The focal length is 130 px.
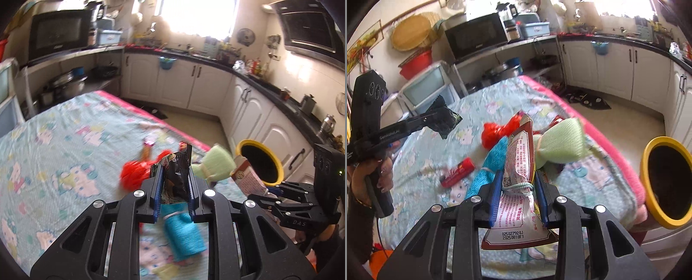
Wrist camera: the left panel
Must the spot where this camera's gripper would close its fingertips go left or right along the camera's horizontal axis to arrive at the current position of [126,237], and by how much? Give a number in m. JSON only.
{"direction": "left", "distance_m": 0.020}

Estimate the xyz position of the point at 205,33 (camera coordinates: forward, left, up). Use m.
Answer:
(1.447, -0.486, 1.504)

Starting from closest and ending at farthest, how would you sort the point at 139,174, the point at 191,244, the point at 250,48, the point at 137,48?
the point at 191,244 → the point at 139,174 → the point at 137,48 → the point at 250,48

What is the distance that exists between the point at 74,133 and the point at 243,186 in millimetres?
445

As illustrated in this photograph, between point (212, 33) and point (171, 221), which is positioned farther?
point (212, 33)

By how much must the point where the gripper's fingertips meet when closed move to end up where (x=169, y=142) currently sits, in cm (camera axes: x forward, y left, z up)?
(25.5, 0.9, 1.8)

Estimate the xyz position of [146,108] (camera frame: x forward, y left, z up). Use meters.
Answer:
(1.608, 0.317, 0.364)

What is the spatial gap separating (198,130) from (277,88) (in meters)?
0.97

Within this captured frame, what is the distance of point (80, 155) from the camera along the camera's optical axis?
0.908 ft

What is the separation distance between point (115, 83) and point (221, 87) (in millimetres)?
1268

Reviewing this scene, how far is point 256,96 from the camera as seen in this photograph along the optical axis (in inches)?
32.89

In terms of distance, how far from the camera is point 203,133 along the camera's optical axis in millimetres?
1463

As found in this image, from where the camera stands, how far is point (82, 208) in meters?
0.18

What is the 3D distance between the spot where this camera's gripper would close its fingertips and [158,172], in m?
0.04

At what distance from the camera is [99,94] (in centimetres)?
54.2

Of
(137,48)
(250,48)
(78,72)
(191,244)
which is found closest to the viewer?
(191,244)

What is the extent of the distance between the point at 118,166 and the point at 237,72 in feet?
4.49

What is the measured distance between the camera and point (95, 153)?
11.63 inches

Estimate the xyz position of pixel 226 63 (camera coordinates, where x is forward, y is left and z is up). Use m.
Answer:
(1.527, -0.753, 1.019)

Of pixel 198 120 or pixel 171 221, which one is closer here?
pixel 171 221

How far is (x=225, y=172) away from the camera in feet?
0.84

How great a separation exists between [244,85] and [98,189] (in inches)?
50.08

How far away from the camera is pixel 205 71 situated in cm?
130.2

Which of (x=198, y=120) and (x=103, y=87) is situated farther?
(x=198, y=120)

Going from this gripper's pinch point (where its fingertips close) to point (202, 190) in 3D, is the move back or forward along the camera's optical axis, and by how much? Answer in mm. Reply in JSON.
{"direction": "back", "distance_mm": 48}

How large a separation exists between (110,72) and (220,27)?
65.88 inches

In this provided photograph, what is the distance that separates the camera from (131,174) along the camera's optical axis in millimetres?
231
